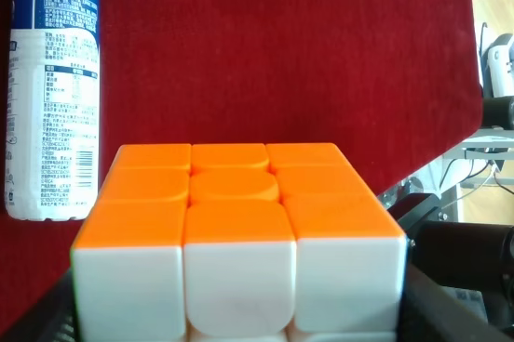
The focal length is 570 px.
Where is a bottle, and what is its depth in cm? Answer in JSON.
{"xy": [53, 85], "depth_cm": 30.5}
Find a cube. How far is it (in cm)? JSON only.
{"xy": [239, 263], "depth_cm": 8.8}
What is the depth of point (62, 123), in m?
0.309
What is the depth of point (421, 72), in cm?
68.8
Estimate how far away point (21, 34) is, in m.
0.306
